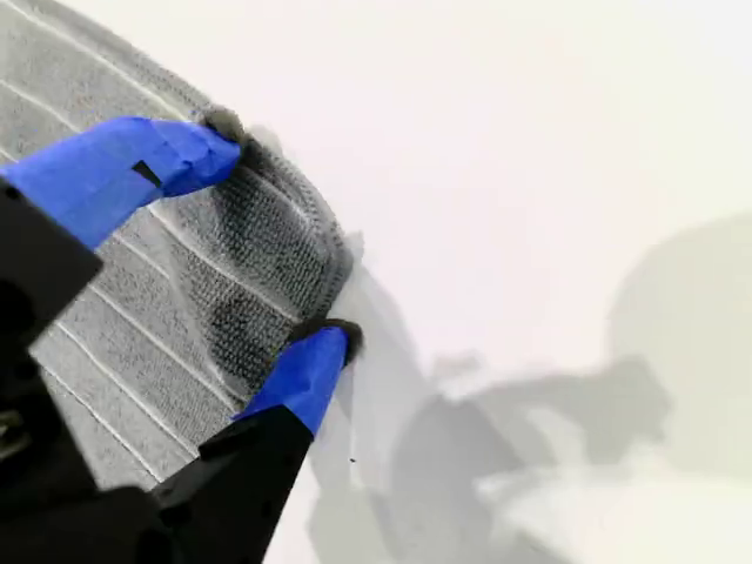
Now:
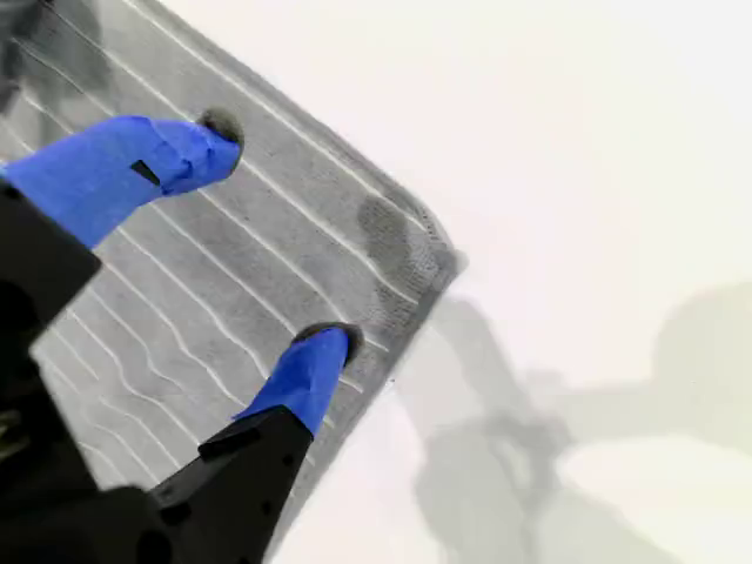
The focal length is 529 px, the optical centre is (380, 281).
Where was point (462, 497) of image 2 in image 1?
out of view
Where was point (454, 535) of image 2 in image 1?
out of view
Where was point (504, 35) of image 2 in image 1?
out of view
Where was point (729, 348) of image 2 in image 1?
out of view
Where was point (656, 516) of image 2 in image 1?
out of view
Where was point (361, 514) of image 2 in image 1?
out of view
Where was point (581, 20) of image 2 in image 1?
out of view
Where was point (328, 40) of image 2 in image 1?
out of view
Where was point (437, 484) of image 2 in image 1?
out of view
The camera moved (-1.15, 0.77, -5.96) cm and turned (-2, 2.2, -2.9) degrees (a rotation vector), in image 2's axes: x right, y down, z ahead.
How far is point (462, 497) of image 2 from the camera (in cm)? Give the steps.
In image 1: out of view, so can't triangulate
Depth ≈ 20.9 cm
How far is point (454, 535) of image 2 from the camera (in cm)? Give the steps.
In image 1: out of view, so can't triangulate
Depth ≈ 21.4 cm
